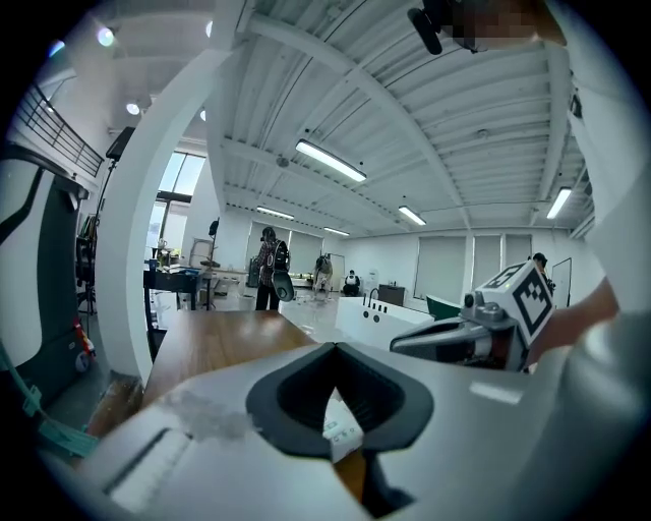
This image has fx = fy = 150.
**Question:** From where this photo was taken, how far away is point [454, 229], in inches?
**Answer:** Point [454, 229] sits about 145 in away.

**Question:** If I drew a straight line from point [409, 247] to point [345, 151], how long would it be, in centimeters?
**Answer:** The distance is about 368 cm.

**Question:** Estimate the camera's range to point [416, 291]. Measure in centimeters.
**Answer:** It's 446 cm away.

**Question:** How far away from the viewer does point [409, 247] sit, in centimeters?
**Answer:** Maybe 462 cm.

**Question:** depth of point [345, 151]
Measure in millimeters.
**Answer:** Estimated at 2054 mm.

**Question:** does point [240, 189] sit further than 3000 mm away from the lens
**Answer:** Yes.

